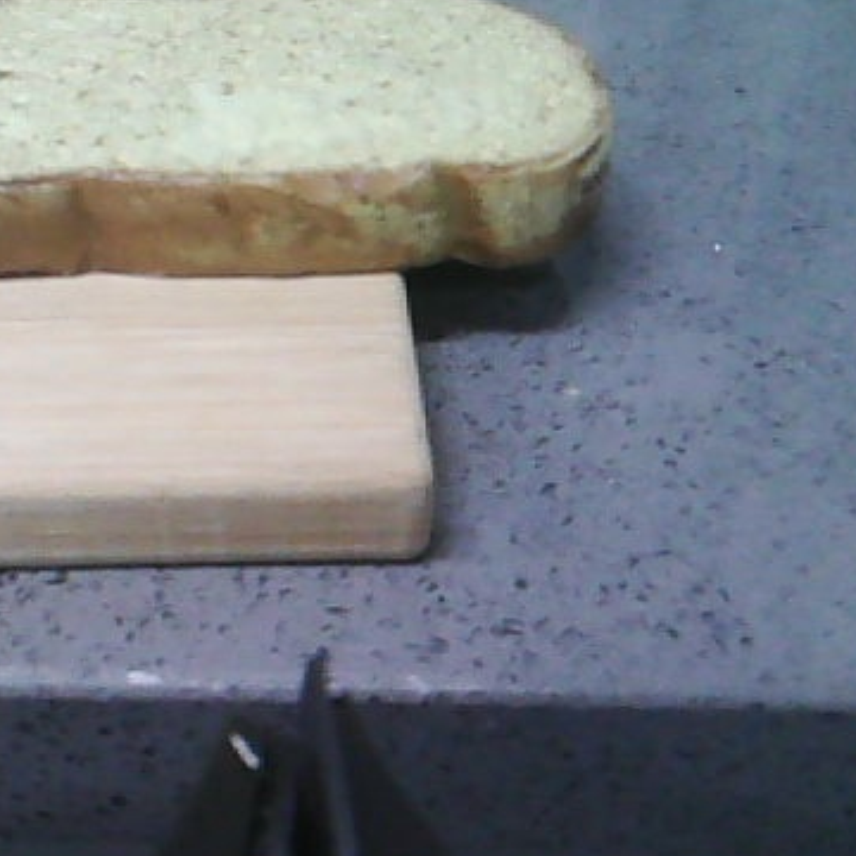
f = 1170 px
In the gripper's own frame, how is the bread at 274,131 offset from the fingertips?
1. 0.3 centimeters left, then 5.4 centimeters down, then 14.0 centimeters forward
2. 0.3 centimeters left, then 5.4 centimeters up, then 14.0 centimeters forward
2.
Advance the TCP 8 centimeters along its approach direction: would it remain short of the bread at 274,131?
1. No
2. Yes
2.
